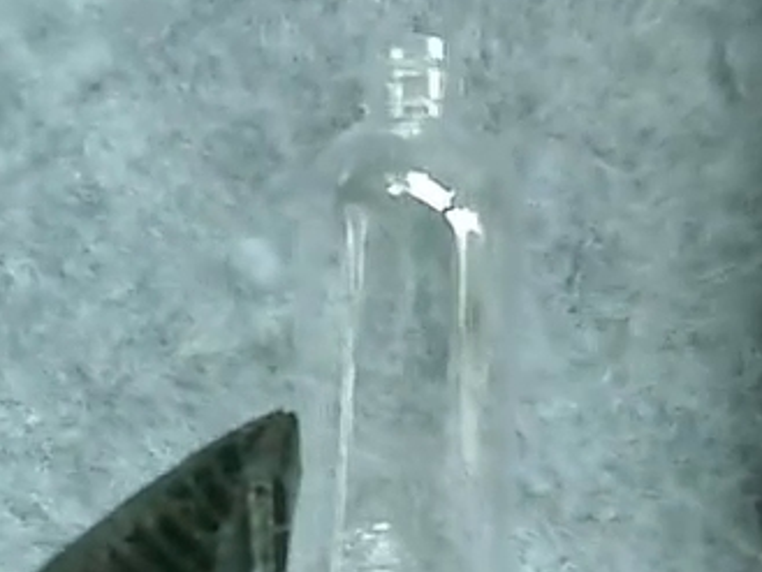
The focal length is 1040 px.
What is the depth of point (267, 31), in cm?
20.5
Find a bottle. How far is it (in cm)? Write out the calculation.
Position in the image: (404, 230)
Endpoints: (297, 351), (506, 356)
Apparent size = sqrt((506 - 297)^2 + (356 - 351)^2) = 209 px
Real size ≈ 4.3 cm
Depth = focal length * real size / apparent size = 1040 * 4.3 / 209 = 21.4 cm
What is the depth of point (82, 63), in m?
0.202
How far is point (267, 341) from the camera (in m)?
0.211
